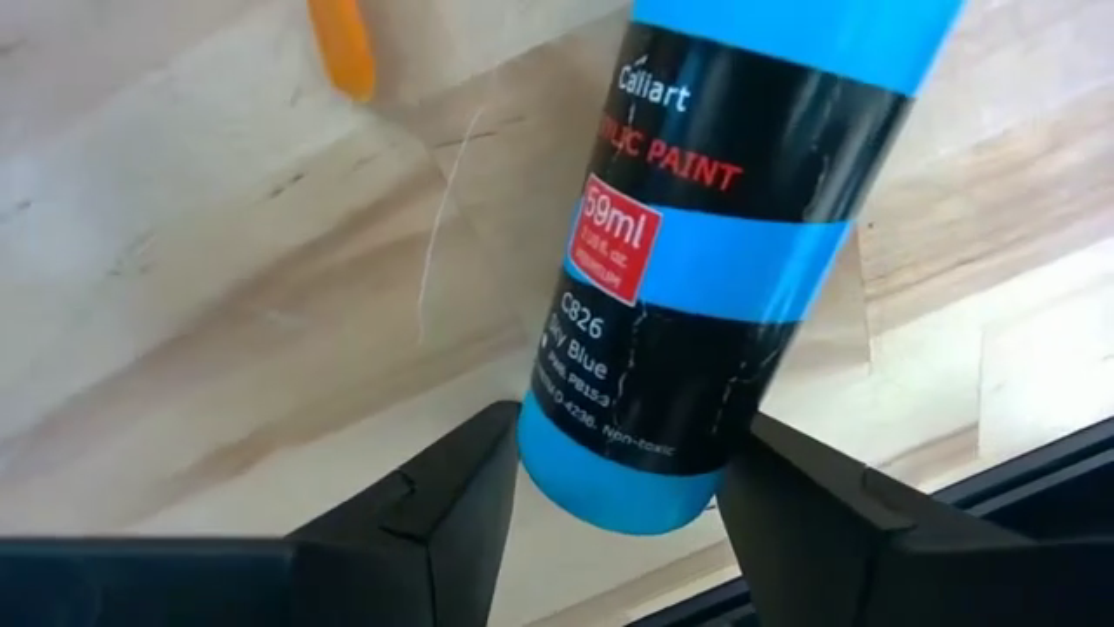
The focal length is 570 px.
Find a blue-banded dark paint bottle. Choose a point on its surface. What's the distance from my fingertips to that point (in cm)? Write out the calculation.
Where the fingertips would meet: pixel (614, 417), depth ≈ 11.0 cm
Blue-banded dark paint bottle: pixel (763, 86), depth ≈ 5.9 cm
Ahead = object depth - fingertip depth = 5.9 - 11.0 = -5.1 cm
Right of the fingertips ≈ 1.1 cm
Down from the fingertips ≈ -4.3 cm
Total distance = sqrt(ahead^2 + right^2 + down^2) = sqrt((-5.1)^2 + 1.1^2 + (-4.3)^2) = 6.8 cm
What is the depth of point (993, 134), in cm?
8.1
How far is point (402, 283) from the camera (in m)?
0.080
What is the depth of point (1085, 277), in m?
0.096
